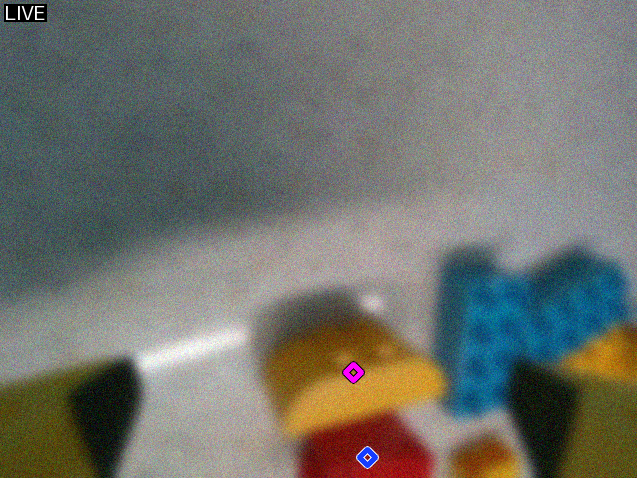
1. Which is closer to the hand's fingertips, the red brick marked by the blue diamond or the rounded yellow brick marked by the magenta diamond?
the rounded yellow brick
